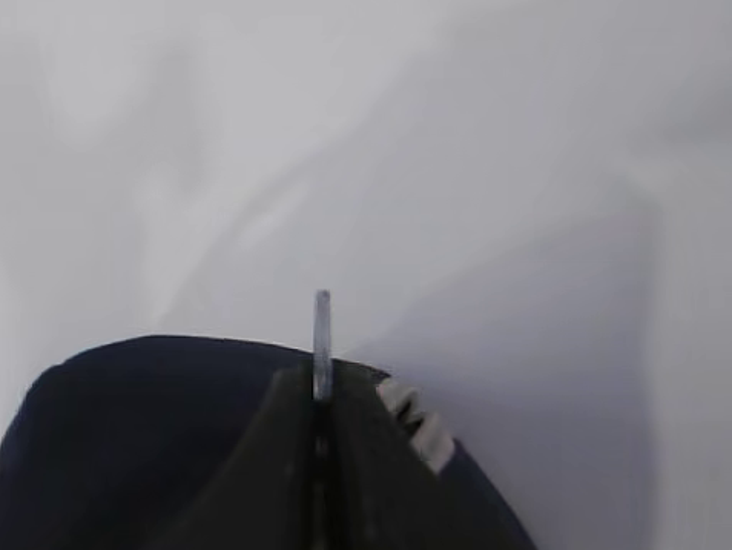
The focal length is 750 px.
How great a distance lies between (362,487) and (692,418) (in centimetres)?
23.9

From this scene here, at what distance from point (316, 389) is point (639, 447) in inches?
8.63

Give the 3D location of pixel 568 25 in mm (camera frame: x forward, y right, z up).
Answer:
(352, 93, 115)

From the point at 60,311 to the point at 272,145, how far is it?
0.506 feet

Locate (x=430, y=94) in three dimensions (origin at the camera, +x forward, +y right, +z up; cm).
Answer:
(37.1, 3.2, 8.9)

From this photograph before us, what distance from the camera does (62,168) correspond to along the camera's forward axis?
1.494ft

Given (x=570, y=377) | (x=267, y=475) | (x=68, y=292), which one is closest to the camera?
(x=267, y=475)

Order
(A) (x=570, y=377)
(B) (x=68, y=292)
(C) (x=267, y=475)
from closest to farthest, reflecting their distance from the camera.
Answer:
(C) (x=267, y=475)
(A) (x=570, y=377)
(B) (x=68, y=292)

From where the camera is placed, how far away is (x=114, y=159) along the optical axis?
0.44m

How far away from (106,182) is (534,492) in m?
0.29

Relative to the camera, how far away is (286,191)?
38.7 cm

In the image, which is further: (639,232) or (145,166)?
(145,166)

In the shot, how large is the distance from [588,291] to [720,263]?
0.160ft

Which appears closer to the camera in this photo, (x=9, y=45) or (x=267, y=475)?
(x=267, y=475)

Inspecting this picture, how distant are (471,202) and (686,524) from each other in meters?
0.15

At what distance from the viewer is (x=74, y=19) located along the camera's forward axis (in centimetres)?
49.4

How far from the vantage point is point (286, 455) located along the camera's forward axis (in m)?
0.09

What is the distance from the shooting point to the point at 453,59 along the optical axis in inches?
14.62

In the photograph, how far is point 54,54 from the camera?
49.1cm

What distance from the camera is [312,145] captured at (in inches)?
15.35

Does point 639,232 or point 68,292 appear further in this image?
point 68,292

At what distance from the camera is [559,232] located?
326 mm

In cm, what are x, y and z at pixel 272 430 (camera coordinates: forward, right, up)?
(9.5, -1.2, -2.0)
